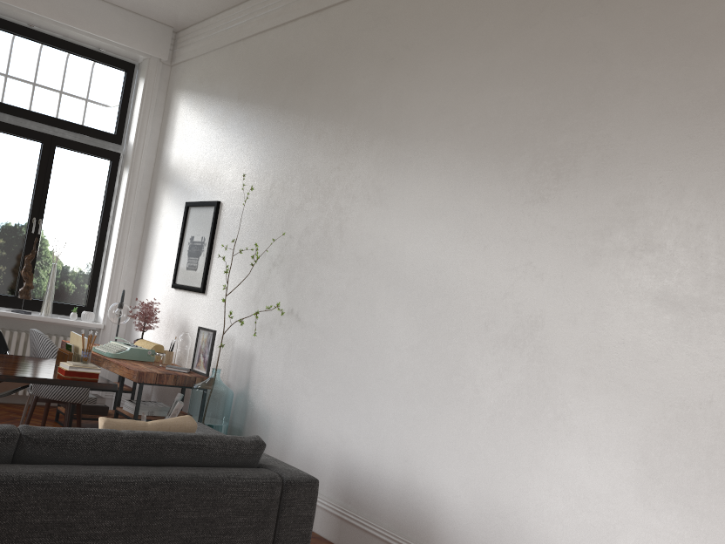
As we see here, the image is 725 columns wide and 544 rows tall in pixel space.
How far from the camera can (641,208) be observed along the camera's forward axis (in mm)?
3540

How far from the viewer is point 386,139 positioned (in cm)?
505

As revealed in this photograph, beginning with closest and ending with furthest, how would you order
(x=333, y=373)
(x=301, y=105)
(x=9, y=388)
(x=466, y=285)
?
(x=466, y=285) → (x=9, y=388) → (x=333, y=373) → (x=301, y=105)

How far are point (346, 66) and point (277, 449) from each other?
276 centimetres

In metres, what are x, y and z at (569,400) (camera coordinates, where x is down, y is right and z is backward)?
(0.60, 0.97, -3.65)

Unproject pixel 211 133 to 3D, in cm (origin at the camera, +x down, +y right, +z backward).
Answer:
(-126, -138, -705)

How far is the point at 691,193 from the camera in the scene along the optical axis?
3.37m

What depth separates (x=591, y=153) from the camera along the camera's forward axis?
3.80 m

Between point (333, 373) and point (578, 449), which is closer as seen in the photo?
point (578, 449)

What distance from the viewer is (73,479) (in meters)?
2.83

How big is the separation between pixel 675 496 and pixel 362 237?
2542mm

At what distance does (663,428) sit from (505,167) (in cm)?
161

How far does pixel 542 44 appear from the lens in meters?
4.16

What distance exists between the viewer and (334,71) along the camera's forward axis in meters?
5.65

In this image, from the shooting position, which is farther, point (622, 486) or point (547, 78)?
point (547, 78)

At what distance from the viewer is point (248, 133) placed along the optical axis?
6496 mm

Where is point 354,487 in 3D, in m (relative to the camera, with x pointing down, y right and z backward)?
(1.33, -0.05, -4.72)

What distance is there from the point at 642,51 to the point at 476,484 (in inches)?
88.8

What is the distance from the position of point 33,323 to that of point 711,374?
256 inches

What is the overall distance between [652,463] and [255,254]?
3.27 metres

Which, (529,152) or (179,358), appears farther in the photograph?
(179,358)

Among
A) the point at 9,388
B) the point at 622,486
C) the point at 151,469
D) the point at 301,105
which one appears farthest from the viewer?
the point at 301,105

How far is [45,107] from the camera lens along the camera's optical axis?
753 centimetres
